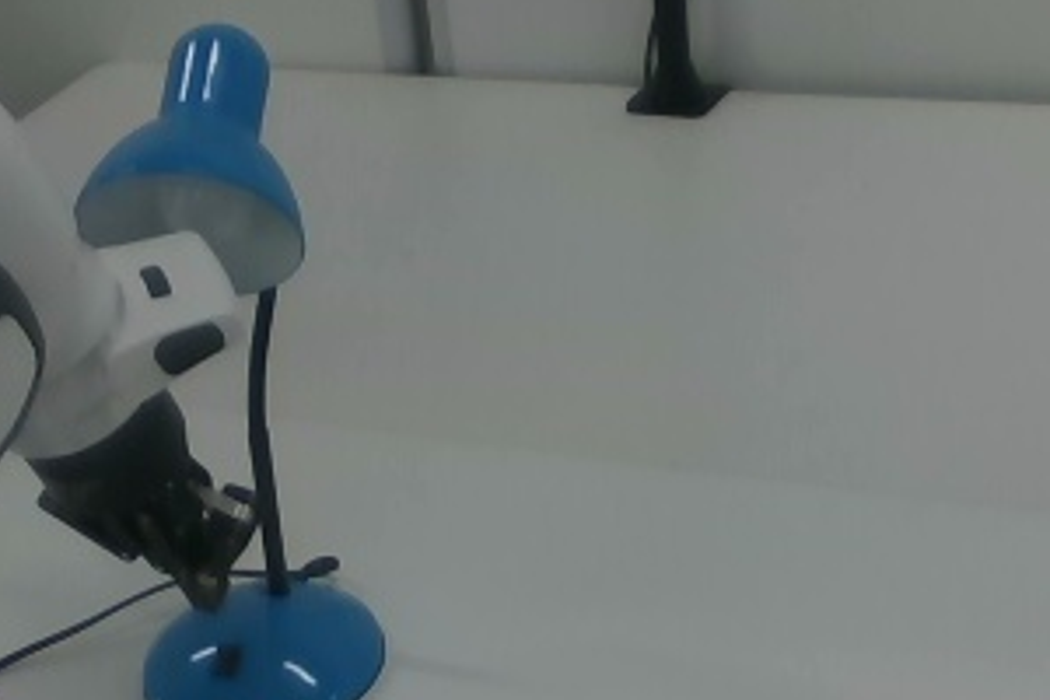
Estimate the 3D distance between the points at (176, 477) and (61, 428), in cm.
8.2
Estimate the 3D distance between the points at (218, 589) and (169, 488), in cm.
10.2
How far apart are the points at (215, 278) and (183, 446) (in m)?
0.092
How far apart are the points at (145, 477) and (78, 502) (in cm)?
3.4
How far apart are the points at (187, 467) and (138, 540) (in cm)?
6.6
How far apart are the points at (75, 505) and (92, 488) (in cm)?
1.9
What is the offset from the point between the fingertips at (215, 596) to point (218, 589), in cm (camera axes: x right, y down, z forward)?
0.4, -0.4, -2.3
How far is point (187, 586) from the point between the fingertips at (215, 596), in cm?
2.7
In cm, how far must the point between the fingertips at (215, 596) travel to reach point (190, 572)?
4.8
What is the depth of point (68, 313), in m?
0.909
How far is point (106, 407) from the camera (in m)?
0.945
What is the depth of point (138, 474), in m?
0.988
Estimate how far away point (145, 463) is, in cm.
98.8
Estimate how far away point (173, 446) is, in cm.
100.0
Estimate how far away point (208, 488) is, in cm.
102.7
